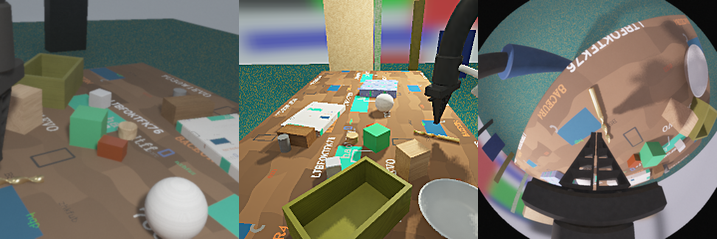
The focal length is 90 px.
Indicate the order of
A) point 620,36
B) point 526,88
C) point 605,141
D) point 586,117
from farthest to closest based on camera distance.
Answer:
point 526,88 > point 605,141 > point 586,117 > point 620,36

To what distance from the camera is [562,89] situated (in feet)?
0.440

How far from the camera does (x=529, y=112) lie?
86.7 cm

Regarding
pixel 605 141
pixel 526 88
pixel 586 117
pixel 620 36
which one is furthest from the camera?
pixel 526 88

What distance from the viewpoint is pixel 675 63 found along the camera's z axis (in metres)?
0.092

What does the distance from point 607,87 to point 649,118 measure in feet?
0.365

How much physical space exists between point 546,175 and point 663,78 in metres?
0.544

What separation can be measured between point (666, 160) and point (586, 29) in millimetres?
1052

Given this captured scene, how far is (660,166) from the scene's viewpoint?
255 millimetres

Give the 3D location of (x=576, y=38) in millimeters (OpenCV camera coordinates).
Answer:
(-184, -705, 487)

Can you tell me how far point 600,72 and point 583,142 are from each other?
0.153 metres

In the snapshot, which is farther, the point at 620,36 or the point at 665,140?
the point at 665,140

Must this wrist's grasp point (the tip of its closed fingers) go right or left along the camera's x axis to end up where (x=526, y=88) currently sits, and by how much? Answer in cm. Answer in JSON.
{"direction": "left", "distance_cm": 82.3}

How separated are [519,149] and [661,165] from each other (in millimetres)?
624

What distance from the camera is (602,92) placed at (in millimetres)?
137

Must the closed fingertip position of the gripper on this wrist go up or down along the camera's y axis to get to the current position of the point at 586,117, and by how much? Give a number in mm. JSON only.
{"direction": "up", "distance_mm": 26}

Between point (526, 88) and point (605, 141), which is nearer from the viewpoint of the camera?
point (605, 141)

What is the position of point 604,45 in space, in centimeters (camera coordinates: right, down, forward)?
(1.0, -11.4, 9.7)

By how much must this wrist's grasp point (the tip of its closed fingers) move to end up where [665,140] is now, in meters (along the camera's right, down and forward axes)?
(0.205, 0.038, 0.063)

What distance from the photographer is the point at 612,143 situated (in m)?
0.195

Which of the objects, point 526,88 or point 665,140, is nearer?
point 665,140

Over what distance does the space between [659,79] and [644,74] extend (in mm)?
35

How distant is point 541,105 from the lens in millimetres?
150

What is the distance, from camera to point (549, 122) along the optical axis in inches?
6.73

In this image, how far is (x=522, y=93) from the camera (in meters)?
0.733

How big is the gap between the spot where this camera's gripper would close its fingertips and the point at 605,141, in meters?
0.071

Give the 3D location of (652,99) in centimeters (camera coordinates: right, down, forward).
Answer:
(10.5, -3.9, 13.7)
